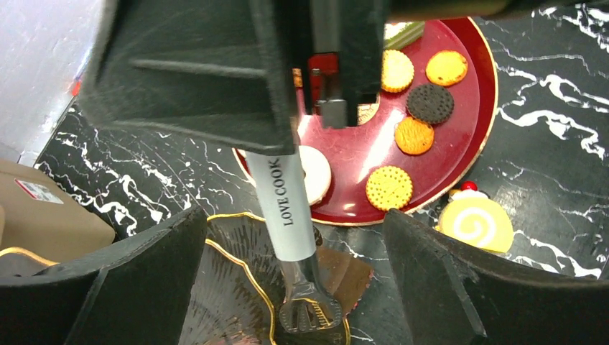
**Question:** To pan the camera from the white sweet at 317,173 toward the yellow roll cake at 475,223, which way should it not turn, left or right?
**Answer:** left

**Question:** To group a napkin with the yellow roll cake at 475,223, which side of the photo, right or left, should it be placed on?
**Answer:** right

